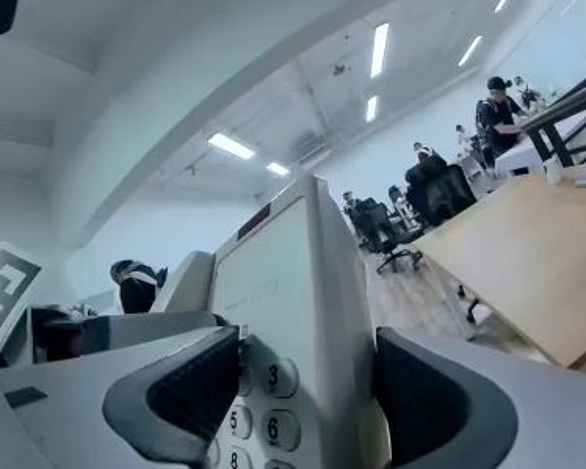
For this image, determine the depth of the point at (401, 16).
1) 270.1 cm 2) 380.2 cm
1) 270.1 cm
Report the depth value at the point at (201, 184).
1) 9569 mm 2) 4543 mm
2) 4543 mm
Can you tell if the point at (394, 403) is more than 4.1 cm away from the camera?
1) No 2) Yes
2) Yes
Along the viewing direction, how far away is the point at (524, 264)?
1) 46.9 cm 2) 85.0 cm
1) 46.9 cm
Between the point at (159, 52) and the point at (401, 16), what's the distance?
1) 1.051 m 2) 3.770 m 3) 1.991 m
2) 3.770 m
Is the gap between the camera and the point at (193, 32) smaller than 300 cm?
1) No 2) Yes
2) Yes
